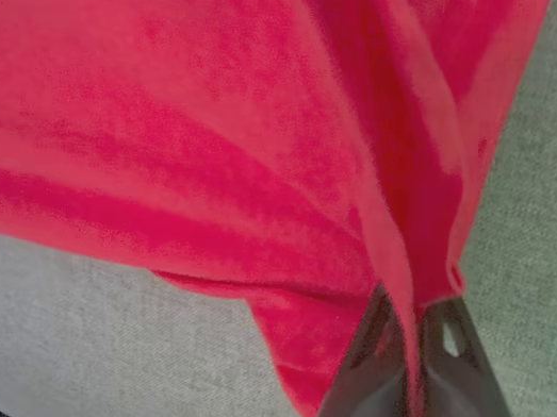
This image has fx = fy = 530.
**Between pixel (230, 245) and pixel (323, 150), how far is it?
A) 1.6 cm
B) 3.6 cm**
B

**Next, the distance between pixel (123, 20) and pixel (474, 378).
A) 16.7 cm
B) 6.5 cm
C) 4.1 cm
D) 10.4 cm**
D

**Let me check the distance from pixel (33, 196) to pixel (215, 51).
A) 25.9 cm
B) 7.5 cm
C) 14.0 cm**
B

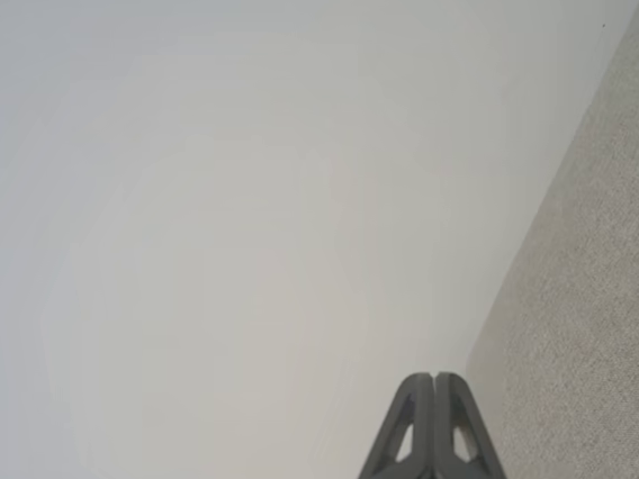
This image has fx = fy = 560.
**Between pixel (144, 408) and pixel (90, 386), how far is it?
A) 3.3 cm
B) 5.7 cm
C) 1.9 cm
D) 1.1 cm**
B

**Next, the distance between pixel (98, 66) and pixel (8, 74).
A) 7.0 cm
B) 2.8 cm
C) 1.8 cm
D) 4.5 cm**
A

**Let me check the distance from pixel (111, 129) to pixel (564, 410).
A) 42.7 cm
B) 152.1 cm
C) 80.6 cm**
A

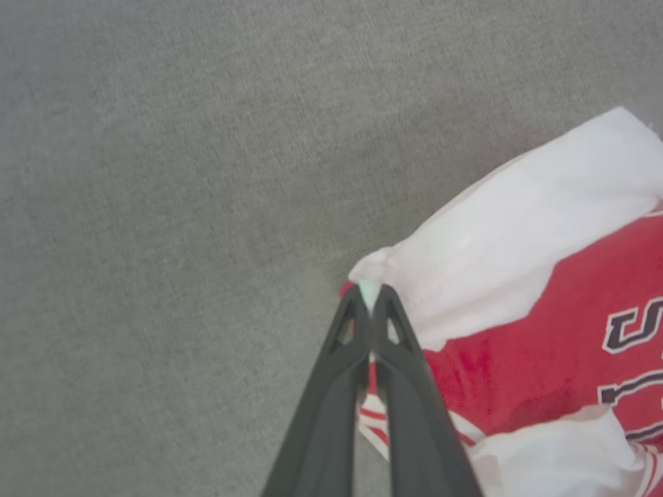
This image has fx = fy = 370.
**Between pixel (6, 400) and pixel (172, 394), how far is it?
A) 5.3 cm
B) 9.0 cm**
B

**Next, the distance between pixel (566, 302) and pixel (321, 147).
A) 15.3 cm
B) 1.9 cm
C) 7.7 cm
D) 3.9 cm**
A

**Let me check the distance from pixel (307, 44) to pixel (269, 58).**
2.2 cm

